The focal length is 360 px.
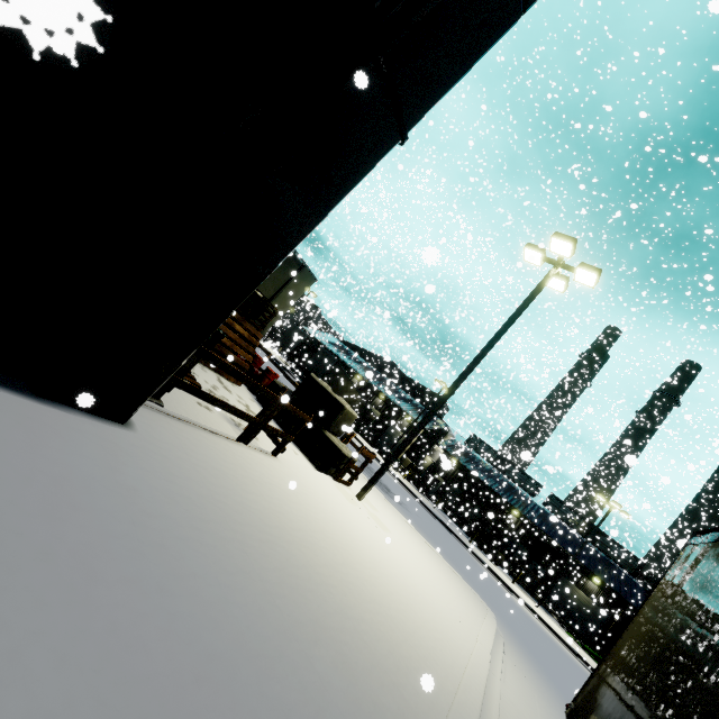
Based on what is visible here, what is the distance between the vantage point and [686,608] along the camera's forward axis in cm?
356

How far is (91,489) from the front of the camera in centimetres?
291

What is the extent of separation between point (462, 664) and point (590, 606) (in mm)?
43817

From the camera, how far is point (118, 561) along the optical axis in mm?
2529

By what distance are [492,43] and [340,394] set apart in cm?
3614

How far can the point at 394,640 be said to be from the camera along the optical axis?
4730 millimetres

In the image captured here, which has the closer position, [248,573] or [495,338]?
[248,573]

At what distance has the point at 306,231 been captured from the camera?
4375 mm

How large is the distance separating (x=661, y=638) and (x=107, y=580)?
5017 mm

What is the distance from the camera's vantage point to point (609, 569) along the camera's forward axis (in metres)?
36.4

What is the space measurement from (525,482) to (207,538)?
5129cm

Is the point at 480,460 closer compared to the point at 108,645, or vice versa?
the point at 108,645

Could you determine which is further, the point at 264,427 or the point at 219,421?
the point at 219,421

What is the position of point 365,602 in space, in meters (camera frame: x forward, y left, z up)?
(5.02, -0.09, -3.40)

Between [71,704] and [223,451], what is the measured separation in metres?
4.14

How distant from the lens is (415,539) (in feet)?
39.8

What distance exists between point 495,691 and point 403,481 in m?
25.8

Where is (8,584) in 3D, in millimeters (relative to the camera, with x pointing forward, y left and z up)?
(1894, 1849, -1186)

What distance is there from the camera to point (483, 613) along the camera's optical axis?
34.4ft

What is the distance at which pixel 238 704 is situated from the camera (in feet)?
7.59

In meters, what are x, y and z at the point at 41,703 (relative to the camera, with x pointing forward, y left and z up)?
(1.60, 1.42, -1.53)

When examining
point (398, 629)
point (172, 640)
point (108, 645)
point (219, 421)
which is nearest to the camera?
point (108, 645)

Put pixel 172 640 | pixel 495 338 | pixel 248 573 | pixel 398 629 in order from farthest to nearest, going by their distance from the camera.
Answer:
pixel 495 338
pixel 398 629
pixel 248 573
pixel 172 640
